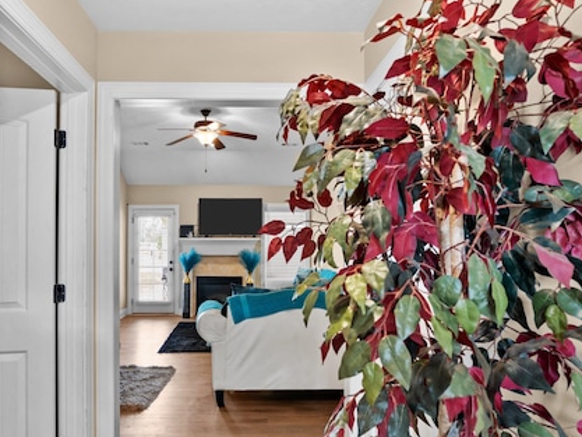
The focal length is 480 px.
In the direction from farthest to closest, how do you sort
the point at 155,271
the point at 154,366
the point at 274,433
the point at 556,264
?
the point at 155,271, the point at 154,366, the point at 274,433, the point at 556,264

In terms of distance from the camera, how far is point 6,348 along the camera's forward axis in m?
2.14

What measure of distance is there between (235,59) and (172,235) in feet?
20.9

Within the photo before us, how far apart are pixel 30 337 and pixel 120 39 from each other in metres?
1.59

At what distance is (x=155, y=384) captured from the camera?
14.0ft

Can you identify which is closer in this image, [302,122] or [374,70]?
[302,122]

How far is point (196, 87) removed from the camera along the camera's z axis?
2.55m

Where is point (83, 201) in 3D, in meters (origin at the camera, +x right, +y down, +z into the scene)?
(-1.02, -0.08, 2.27)

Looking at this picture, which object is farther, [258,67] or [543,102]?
[258,67]

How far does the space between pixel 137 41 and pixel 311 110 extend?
188cm

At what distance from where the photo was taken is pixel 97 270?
240cm

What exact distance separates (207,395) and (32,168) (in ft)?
8.58

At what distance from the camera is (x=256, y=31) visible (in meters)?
2.61

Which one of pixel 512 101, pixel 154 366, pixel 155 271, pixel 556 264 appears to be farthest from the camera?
pixel 155 271

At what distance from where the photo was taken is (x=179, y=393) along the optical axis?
412cm

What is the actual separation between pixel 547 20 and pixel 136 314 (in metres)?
8.18

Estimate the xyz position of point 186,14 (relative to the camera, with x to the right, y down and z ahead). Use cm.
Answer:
(-53, -101, 240)

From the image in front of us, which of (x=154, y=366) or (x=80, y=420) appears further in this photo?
(x=154, y=366)

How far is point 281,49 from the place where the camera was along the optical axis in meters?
2.64

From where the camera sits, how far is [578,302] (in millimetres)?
753

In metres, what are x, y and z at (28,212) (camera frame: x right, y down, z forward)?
(-1.25, -0.03, 2.20)

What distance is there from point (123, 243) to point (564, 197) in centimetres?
827

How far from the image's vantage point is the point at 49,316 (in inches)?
86.7
